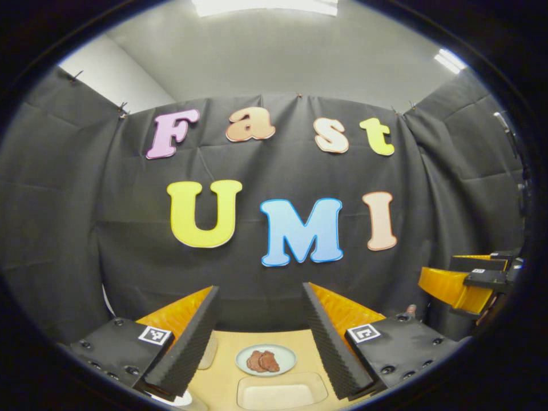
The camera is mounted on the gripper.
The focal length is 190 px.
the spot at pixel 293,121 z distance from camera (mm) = 876
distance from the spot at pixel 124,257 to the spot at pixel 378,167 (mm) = 1413
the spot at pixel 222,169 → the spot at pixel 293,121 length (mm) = 474
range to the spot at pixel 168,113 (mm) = 859
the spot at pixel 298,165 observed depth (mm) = 822
